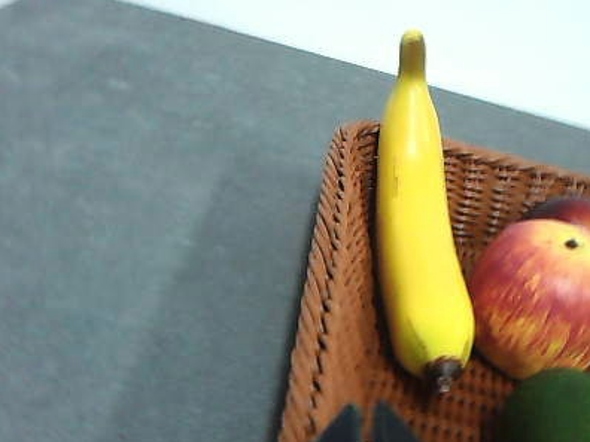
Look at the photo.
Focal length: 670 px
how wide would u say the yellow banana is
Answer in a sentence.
To grasp the yellow banana, the gripper must open about 3.8 cm.
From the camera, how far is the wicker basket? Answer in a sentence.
The estimated depth of the wicker basket from the camera is 26.3 cm.
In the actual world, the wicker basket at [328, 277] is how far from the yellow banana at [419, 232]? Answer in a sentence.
In the real scene, the wicker basket and the yellow banana are separated by 7.8 cm, point to point.
